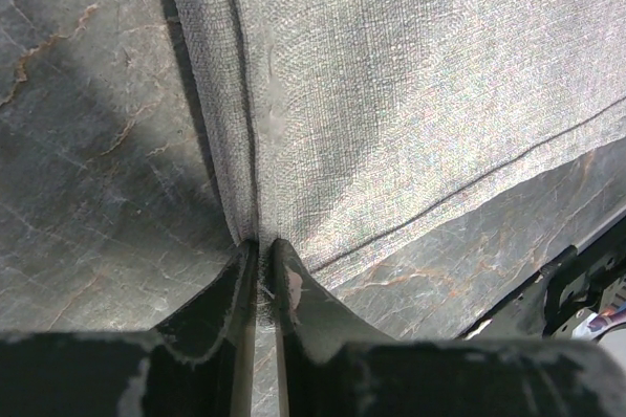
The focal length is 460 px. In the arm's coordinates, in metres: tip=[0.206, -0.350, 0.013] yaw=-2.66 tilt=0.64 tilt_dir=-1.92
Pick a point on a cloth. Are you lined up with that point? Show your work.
Cloth: pixel (421, 67)
Going straight down, the gripper lands at: (256, 243)
Gap right in the image ≈ 0.060 m
Gap up in the image ≈ 0.054 m
Image right, in the arm's axes = (cos(yaw), sin(yaw)) = (cos(-2.66), sin(-2.66)) = (-0.886, -0.463)
Image up, in the arm's axes = (-sin(yaw), cos(yaw)) = (0.463, -0.886)
Move = gap right × image right + gap up × image up = 0.060 × (-0.886, -0.463) + 0.054 × (0.463, -0.886) = (-0.028, -0.076) m
New position = tip + move = (0.206, -0.350) + (-0.028, -0.076) = (0.178, -0.426) m
Distance to move = √((-0.028)² + (-0.076)²) = 0.081 m
Lined up (within 0.02 m)? 0.081 ≥ 0.02, so no
